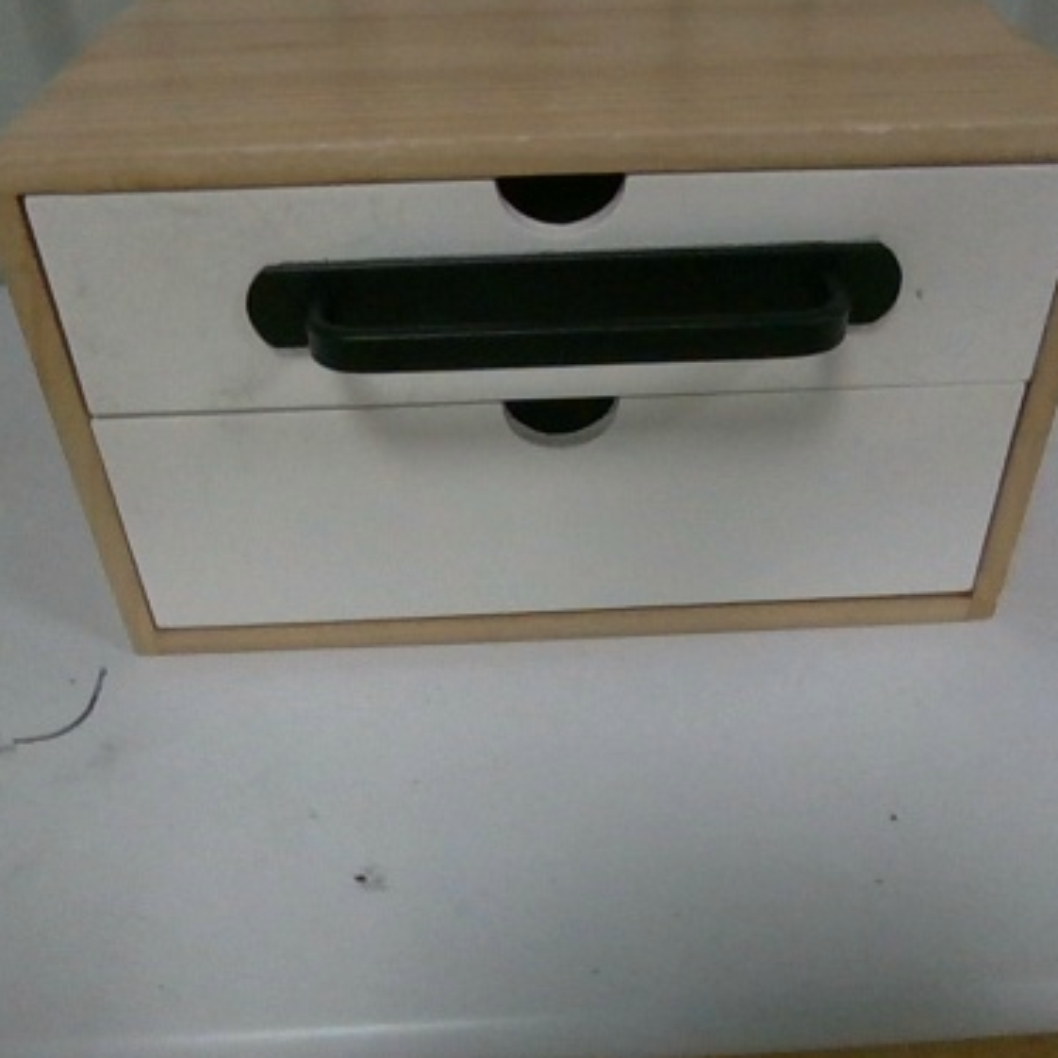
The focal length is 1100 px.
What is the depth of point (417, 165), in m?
0.327
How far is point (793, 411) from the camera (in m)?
0.382
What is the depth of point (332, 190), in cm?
33.2
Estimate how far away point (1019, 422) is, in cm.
39.0
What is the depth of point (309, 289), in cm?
33.9
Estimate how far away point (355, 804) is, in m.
0.396
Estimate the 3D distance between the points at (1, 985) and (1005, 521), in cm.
38.6
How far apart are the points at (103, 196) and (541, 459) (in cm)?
16.4
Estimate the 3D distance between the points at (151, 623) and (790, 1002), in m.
0.268
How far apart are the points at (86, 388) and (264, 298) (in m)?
0.076
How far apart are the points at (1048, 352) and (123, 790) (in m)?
0.361
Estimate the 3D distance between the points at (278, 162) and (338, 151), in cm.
1.8
